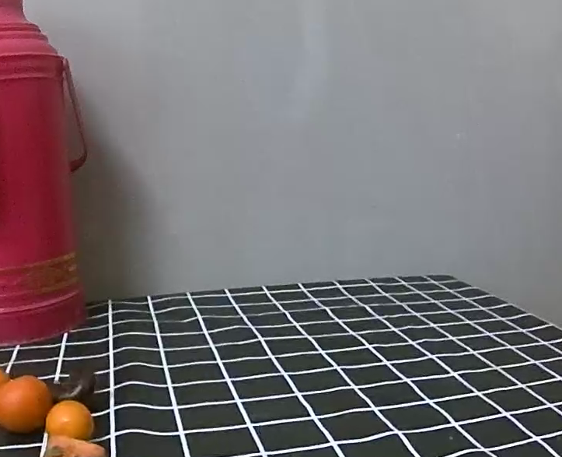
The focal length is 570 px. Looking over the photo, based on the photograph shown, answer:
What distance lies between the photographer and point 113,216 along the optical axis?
67.1cm

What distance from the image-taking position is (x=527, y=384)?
1.440 feet

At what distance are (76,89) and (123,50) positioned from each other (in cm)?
7.3

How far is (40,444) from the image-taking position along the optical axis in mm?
332

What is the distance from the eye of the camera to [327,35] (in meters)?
0.725

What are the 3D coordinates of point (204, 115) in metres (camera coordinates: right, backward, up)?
(-0.088, -0.691, 0.137)

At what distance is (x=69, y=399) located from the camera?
1.197 feet

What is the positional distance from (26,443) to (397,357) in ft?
1.032

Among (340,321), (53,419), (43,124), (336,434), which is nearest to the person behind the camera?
(53,419)

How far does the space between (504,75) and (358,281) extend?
39.0cm

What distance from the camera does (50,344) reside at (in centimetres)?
51.6

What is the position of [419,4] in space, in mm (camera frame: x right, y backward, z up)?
(200, -758, 317)

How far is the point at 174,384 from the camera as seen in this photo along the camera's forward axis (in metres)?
0.435

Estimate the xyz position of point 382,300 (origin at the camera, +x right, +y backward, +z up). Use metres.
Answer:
(0.119, -0.676, -0.080)

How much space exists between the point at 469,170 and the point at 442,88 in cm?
12.1

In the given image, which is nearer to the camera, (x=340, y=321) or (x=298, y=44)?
(x=340, y=321)

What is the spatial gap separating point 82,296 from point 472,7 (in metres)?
0.668

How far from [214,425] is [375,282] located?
1.381 ft

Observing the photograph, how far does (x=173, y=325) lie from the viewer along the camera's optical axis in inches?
22.40

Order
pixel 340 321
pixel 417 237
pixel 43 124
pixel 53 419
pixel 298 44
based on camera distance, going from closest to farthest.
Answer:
pixel 53 419
pixel 43 124
pixel 340 321
pixel 298 44
pixel 417 237

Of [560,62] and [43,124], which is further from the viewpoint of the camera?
[560,62]

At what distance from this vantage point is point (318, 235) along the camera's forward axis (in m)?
0.748

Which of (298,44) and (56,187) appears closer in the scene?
(56,187)
